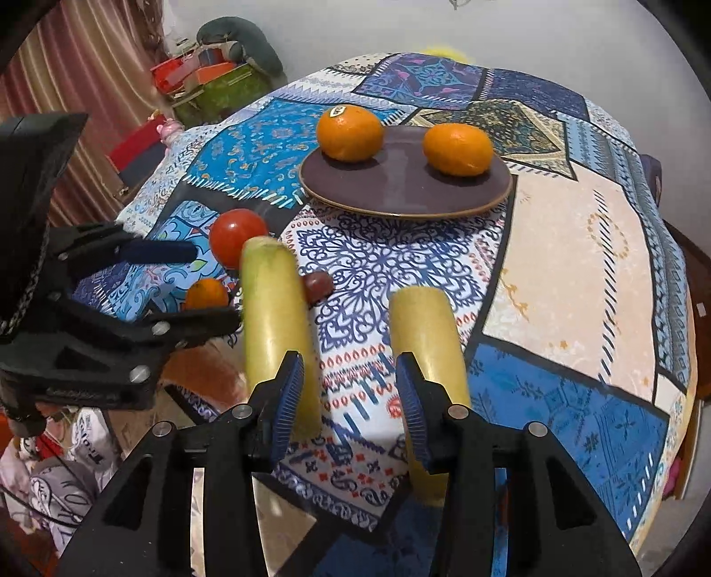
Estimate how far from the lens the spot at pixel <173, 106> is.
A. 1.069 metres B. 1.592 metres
A
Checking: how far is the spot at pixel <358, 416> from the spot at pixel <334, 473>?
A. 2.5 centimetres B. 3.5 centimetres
B
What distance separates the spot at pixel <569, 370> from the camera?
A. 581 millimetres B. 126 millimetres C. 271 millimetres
B
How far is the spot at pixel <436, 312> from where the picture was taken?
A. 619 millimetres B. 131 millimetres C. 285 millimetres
B
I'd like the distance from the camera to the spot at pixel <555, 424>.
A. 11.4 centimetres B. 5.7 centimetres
A
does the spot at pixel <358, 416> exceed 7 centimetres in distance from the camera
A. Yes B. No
A
